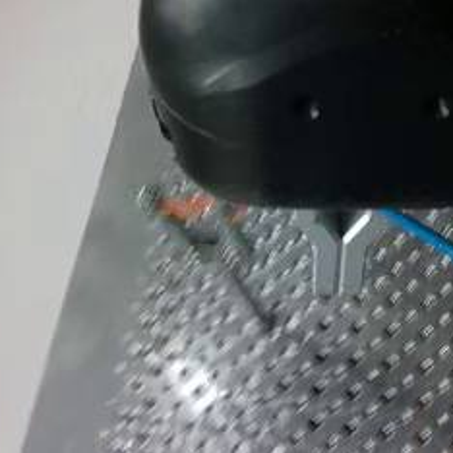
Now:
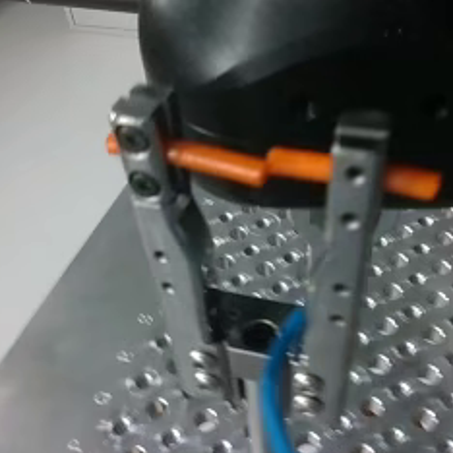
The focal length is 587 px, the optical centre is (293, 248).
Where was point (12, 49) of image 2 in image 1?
out of view
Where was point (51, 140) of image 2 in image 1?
out of view
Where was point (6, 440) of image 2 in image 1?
[100, 281]
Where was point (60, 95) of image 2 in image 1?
out of view
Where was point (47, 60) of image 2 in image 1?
out of view
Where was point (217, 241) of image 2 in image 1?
hidden
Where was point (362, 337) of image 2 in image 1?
hidden
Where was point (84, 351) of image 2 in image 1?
[129, 224]
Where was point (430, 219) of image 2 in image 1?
hidden
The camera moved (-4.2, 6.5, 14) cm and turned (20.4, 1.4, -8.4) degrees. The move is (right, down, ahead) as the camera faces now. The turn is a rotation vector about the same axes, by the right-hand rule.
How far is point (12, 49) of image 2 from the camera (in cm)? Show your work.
In image 1: out of view, so can't triangulate
Estimated depth ≈ 183.8 cm
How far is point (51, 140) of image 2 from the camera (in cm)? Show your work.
In image 1: out of view, so can't triangulate
Estimated depth ≈ 151.9 cm
